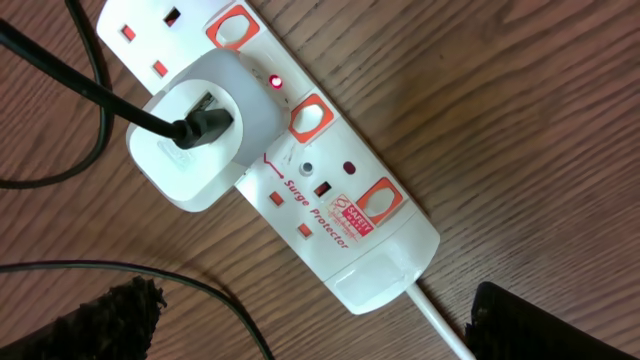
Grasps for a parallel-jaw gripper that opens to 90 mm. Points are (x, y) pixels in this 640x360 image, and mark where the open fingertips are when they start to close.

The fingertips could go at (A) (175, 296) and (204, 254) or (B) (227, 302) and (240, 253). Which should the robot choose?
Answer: A

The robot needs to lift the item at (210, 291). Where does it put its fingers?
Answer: [[191, 295], [207, 265]]

